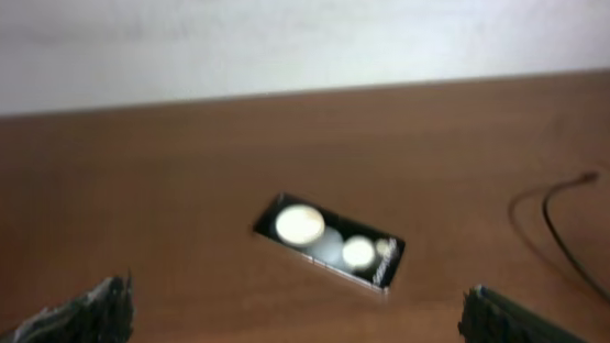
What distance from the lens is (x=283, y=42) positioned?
58.7 cm

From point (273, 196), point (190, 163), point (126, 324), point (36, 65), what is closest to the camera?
point (126, 324)

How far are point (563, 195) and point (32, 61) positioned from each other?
31.03 inches

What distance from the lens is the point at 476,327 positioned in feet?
0.311

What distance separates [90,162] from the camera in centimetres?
51.3

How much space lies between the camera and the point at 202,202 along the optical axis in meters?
0.453

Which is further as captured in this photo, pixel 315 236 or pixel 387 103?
pixel 387 103

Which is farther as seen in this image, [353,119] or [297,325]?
[353,119]

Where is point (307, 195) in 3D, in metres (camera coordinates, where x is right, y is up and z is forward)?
(0.003, -0.030, 0.460)

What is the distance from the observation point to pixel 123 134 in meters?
0.562

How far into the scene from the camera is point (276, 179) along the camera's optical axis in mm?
482

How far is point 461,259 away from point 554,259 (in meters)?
0.101

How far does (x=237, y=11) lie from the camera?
545mm

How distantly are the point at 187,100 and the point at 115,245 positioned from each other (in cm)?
31.0

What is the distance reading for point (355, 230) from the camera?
410mm

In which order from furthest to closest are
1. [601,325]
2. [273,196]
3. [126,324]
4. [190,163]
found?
1. [190,163]
2. [273,196]
3. [601,325]
4. [126,324]

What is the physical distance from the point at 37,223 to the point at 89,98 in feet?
0.855

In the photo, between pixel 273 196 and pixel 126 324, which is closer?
pixel 126 324

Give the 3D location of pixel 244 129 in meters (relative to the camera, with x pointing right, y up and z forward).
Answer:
(-0.096, 0.067, 0.569)

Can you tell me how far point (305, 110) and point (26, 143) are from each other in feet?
1.440

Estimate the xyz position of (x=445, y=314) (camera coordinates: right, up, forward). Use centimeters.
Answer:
(13.5, -13.8, 34.0)

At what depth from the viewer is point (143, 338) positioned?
1.073 ft

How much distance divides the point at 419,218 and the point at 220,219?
0.241m
